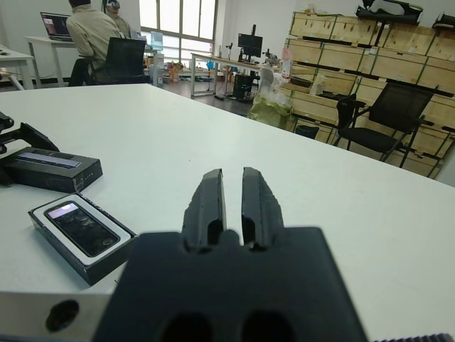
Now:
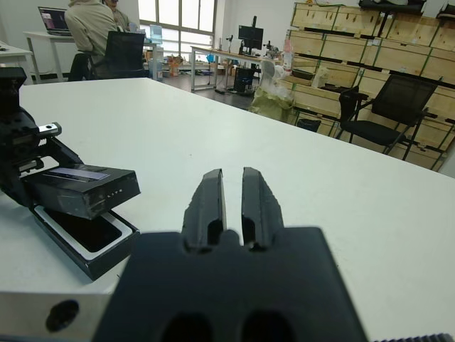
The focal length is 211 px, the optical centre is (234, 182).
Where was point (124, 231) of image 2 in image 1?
[123, 236]
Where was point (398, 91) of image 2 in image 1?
[395, 99]
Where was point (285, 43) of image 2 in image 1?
[284, 51]
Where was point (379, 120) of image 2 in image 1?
[377, 127]
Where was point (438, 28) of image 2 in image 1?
[434, 37]
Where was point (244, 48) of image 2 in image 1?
[244, 56]
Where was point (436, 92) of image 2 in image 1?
[432, 100]
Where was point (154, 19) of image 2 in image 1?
[155, 26]
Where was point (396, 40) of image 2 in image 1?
[392, 49]
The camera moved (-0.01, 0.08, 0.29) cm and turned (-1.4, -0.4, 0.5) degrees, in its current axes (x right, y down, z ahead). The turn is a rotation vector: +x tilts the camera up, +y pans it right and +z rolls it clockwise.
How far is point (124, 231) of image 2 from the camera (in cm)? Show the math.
Match in image 1: (123, 236)
Lens distortion: small
With the camera's turn undone = (123, 236) rotated by (1.4, 0.4, -0.5) degrees = (126, 231)
Shift in x = 126 - 124 = 2 px, too small to triangulate
Depth ≈ 20.3 cm
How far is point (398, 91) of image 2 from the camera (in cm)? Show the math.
Match in image 1: (395, 99)
Lens distortion: small
With the camera's turn undone = (395, 99) rotated by (1.4, 0.4, -0.5) degrees = (398, 91)
Shift in x = 398 - 398 = 0 px, too small to triangulate
Depth ≈ 202.9 cm
